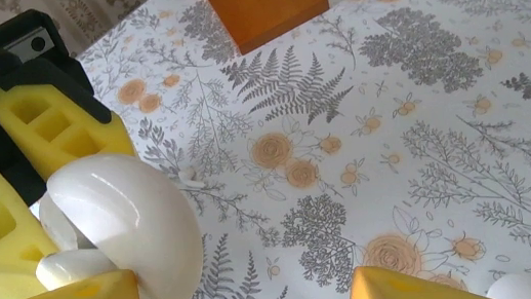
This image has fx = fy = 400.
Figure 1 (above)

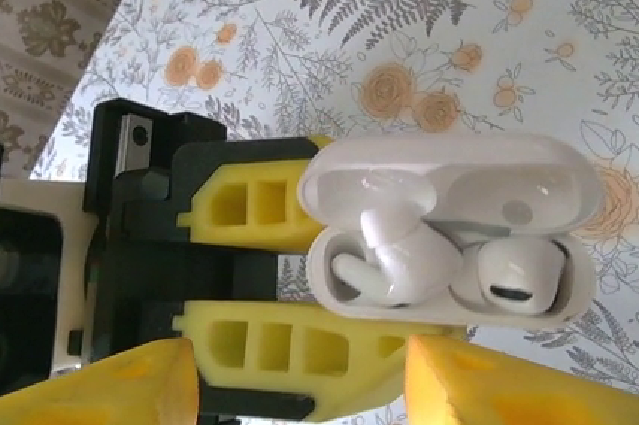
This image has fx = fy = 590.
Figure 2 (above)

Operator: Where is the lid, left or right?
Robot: right
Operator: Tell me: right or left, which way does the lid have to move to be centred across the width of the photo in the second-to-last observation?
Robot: right
